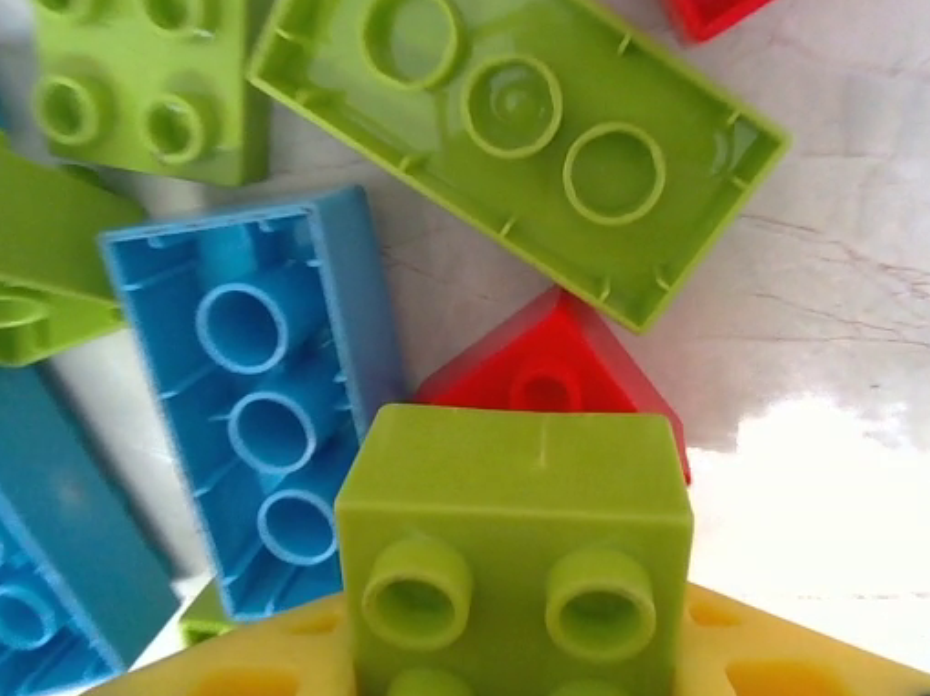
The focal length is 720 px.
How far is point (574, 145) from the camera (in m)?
0.093
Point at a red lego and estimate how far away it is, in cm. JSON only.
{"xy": [554, 358], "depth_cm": 9.8}
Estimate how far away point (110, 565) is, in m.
0.128
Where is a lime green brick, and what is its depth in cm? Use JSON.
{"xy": [517, 543], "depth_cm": 6.2}
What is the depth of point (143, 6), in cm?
9.5
